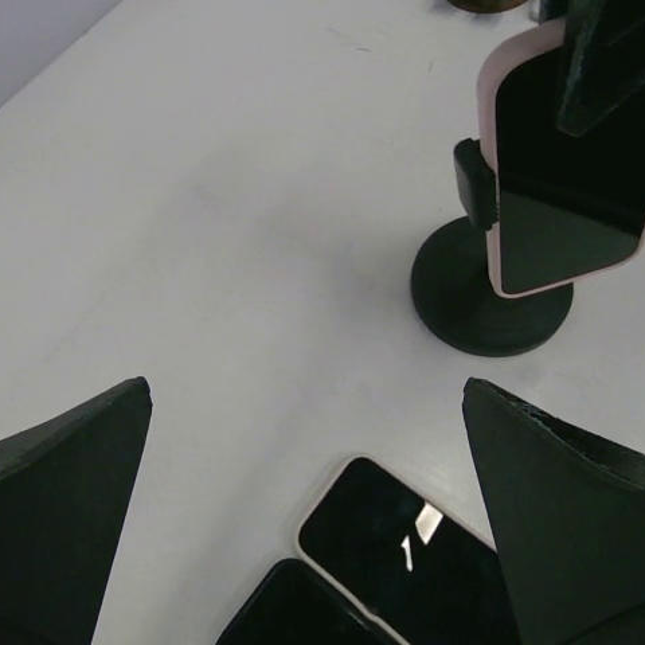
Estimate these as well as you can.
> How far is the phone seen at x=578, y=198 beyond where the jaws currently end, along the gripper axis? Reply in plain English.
I'd say 104mm.
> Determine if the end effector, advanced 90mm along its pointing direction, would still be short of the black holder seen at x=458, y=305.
yes
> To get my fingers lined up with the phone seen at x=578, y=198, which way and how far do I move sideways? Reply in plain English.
Just about 116mm right.
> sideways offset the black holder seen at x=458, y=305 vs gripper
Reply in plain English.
103mm right, approximately.
